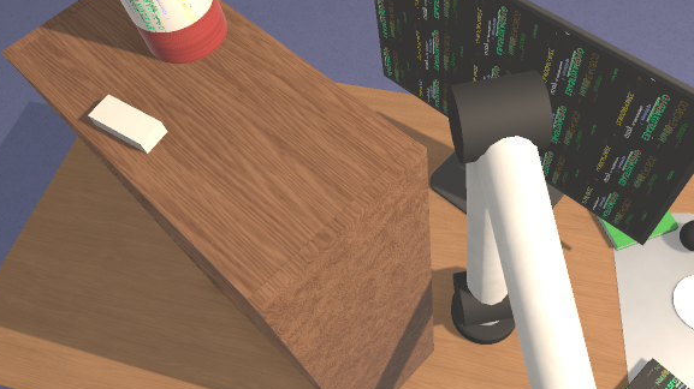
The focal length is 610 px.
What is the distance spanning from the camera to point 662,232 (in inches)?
41.38

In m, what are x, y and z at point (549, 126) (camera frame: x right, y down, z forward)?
(0.210, -0.071, 0.619)

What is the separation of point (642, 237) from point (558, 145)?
195 millimetres

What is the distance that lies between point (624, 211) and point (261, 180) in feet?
2.106

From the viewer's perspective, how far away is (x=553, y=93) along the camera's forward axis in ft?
2.729

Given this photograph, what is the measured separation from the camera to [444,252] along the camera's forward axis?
110.8 centimetres

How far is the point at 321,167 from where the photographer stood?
19.39 inches

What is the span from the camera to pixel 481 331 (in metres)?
0.993

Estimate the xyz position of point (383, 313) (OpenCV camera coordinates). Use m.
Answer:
(0.041, 0.133, 0.675)

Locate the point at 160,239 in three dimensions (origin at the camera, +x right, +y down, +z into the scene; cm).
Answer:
(-35.9, 8.8, 120.4)

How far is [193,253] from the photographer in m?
0.818

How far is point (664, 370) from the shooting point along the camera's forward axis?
0.936m

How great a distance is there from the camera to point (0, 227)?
2.254 metres

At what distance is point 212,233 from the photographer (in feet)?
1.562
